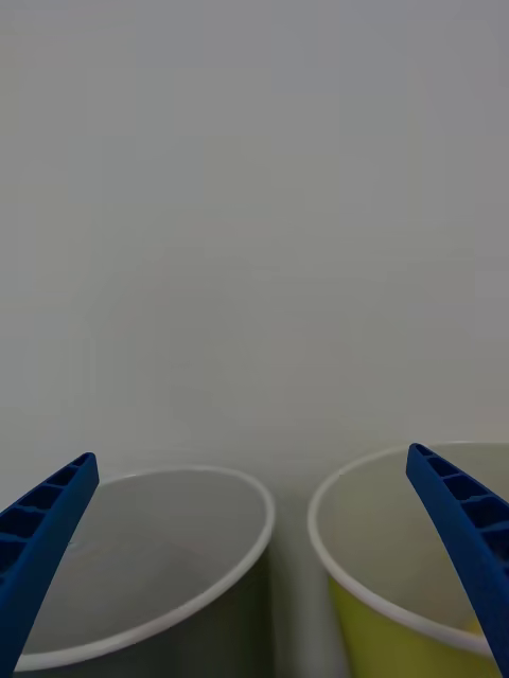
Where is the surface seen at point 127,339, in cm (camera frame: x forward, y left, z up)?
(36.7, 11.0, 0.0)

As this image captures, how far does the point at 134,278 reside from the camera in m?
0.357

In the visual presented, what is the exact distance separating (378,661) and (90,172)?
1.280ft

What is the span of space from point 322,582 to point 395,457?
14.6cm

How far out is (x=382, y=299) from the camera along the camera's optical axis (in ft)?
1.039

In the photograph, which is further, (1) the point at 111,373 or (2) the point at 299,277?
(1) the point at 111,373

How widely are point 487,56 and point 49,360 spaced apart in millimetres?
422

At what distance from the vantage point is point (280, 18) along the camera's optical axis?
30.7cm

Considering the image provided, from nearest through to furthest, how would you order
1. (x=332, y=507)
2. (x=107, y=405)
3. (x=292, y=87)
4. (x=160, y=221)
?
(x=332, y=507), (x=292, y=87), (x=160, y=221), (x=107, y=405)

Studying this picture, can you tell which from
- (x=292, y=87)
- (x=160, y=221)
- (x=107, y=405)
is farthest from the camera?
(x=107, y=405)

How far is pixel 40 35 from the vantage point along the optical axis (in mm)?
349

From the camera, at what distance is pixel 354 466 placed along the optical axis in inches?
12.00

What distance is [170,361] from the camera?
36.1 centimetres

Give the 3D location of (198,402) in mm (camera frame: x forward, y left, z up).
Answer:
(360, 47, -54)

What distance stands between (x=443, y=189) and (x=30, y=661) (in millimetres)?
364

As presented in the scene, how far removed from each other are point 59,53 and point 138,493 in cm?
37.7

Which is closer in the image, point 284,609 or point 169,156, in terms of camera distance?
point 169,156

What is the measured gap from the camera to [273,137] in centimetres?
31.9

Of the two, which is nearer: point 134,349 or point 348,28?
point 348,28

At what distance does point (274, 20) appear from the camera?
30.8 centimetres

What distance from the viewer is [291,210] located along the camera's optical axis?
1.059 feet

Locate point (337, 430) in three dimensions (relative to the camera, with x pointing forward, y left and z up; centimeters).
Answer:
(34.1, -6.9, -7.4)

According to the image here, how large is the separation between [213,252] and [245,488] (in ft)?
0.622
